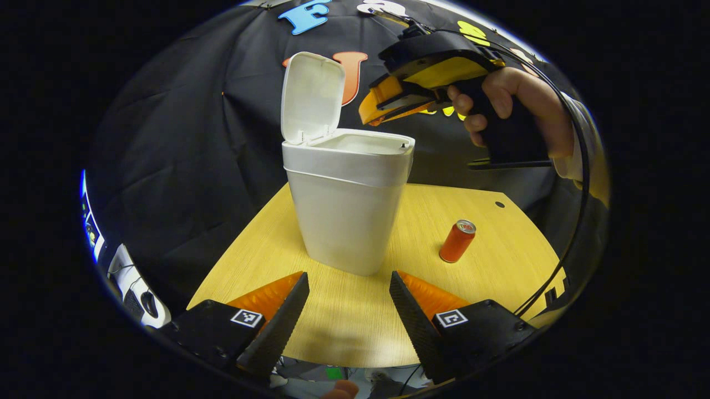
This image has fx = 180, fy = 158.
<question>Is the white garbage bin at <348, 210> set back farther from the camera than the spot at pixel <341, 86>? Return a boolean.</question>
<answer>false</answer>
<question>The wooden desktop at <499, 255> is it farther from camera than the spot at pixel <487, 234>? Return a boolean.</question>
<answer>false</answer>
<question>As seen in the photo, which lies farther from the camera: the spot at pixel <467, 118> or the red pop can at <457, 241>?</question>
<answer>the red pop can at <457, 241></answer>
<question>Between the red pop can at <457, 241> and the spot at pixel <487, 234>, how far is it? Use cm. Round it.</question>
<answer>24 cm</answer>
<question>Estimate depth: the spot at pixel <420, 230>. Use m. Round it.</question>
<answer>0.49 m</answer>
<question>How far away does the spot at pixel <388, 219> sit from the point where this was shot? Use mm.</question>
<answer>256 mm</answer>
